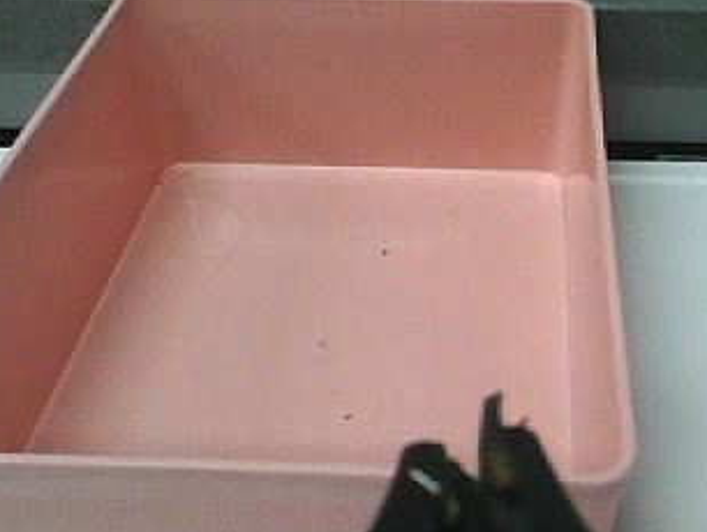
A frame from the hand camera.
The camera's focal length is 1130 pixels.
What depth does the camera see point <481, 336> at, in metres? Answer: approximately 0.51 m
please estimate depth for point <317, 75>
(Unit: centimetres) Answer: approximately 59 cm
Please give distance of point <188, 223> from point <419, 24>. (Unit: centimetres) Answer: approximately 16 cm
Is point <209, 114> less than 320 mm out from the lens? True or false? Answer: false
